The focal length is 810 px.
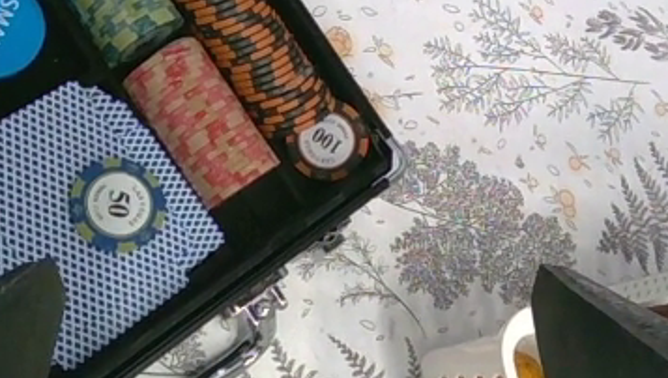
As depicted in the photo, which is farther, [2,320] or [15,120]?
[15,120]

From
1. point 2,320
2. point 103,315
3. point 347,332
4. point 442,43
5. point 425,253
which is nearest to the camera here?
point 2,320

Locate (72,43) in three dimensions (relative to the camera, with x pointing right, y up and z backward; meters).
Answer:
(-0.117, 0.065, -0.353)

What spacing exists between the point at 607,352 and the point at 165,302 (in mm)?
247

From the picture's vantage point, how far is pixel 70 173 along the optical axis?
0.328m

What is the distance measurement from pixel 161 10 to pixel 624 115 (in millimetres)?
310

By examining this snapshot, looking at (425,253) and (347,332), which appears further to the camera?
(425,253)

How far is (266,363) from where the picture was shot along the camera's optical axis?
376mm

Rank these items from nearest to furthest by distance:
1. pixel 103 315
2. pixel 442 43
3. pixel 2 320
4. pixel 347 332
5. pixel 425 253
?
pixel 2 320, pixel 103 315, pixel 347 332, pixel 425 253, pixel 442 43

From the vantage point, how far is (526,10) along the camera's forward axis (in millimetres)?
499

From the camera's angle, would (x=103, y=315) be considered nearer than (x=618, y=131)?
Yes

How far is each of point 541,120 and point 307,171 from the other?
16.8cm

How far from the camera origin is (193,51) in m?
0.345

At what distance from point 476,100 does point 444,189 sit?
61mm

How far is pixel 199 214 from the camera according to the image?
0.348 metres

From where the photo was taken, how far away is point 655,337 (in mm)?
107

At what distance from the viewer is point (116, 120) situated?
0.341 m

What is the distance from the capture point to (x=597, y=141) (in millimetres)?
498

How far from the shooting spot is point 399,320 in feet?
1.350

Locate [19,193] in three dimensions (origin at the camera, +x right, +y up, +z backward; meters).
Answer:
(-0.127, -0.002, -0.319)

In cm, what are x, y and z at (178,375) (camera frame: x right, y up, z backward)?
(-6.9, -8.3, -35.6)

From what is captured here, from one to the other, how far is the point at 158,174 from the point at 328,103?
8.7cm

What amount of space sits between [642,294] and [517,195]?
0.086 metres
